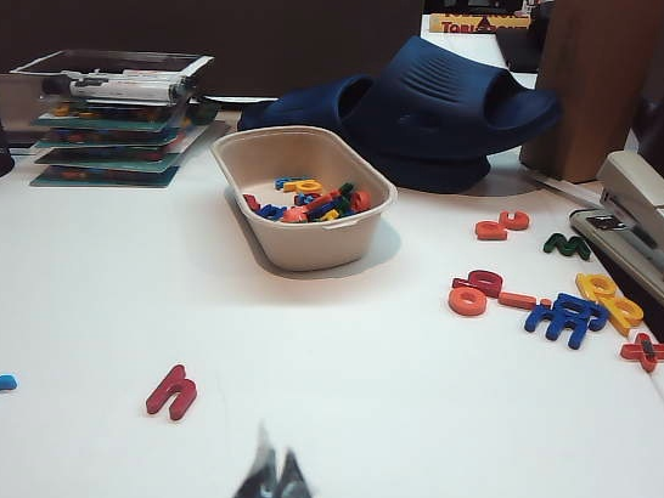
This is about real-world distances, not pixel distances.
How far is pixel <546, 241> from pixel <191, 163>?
34.9 cm
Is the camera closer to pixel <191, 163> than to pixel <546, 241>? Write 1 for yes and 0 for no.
0
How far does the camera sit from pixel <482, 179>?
53.4 cm
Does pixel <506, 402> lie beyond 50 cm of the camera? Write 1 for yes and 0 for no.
0
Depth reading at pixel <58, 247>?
42.8 cm
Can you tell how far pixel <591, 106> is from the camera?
48.6 cm
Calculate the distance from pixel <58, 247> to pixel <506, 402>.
34.1 cm
